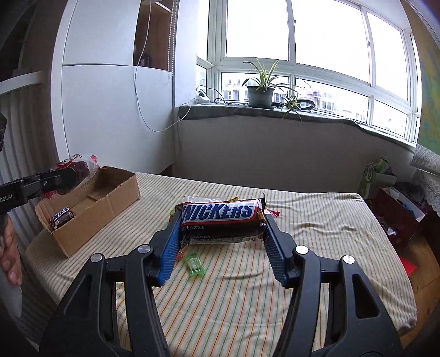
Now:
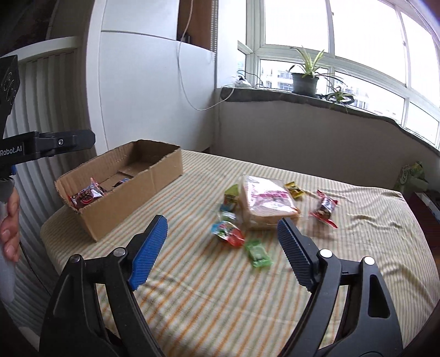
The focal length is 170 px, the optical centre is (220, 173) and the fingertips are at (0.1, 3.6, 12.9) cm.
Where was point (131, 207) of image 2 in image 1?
[94, 229]
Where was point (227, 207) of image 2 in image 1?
[172, 225]
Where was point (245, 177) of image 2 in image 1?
[188, 197]
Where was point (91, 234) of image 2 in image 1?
[64, 252]
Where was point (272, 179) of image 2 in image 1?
[216, 196]
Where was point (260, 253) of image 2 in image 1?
[196, 264]
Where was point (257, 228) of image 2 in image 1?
[195, 242]
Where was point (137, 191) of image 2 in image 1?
[98, 216]
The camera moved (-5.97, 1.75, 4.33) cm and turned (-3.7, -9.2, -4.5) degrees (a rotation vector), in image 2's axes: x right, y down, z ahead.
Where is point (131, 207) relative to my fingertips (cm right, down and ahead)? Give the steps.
Match in image 1: (94, 229)
Lens distortion: too large to triangulate
Depth by eye ≈ 25.2 cm
Right of the camera ≈ -15.0 cm
Down from the camera ≈ 5.7 cm
From the fingertips = (right, down, depth) − fingertips = (-15.0, 5.7, 25.2) − (0.1, 3.6, 12.9) = (-15.1, 2.1, 12.3) cm
Between the fingers? no
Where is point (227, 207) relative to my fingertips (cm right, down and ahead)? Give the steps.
Match in image 1: (172, 225)
Lens distortion: too large to triangulate
Depth by eye ≈ 27.0 cm
Right of the camera = (x − centre x) × depth ÷ focal length = (227 − 220) × 27.0 ÷ 170 = 1.1 cm
Down from the camera = (y − centre y) × depth ÷ focal length = (207 − 173) × 27.0 ÷ 170 = 5.4 cm
From the fingertips = (right, down, depth) − fingertips = (1.1, 5.4, 27.0) − (0.1, 3.6, 12.9) = (1.0, 1.8, 14.1) cm
Between the fingers? no
